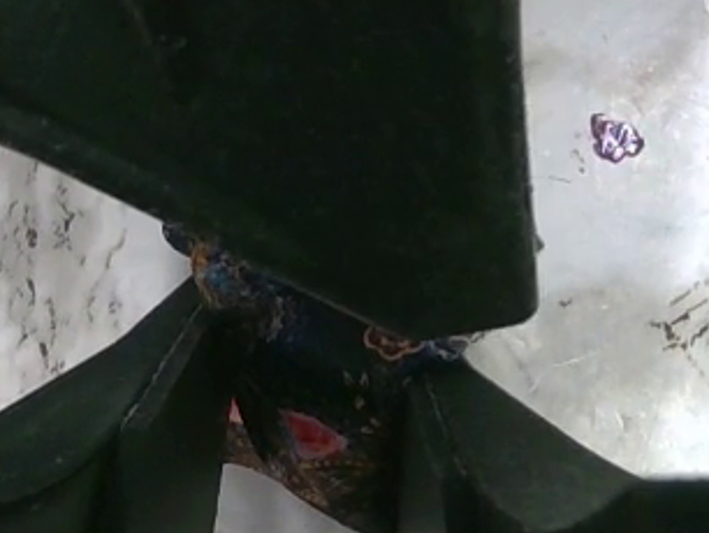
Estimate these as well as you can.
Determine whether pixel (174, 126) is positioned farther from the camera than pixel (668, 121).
No
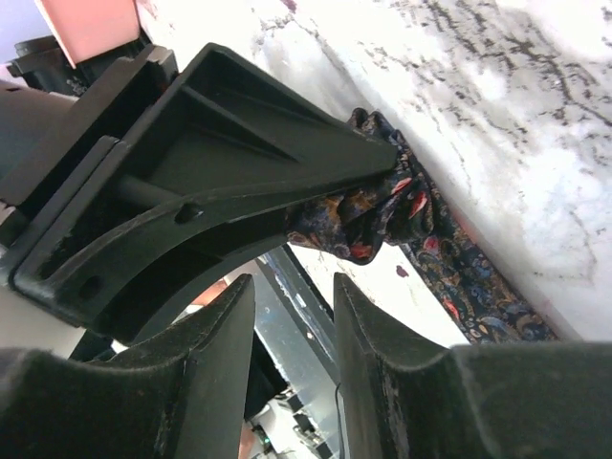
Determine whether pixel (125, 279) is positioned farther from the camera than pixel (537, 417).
Yes
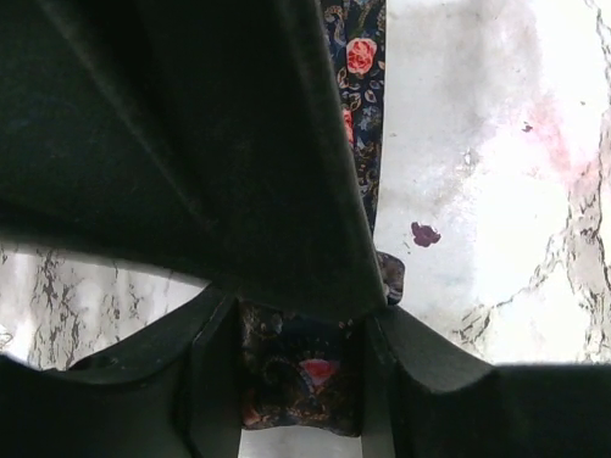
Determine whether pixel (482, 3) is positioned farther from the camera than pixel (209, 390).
Yes
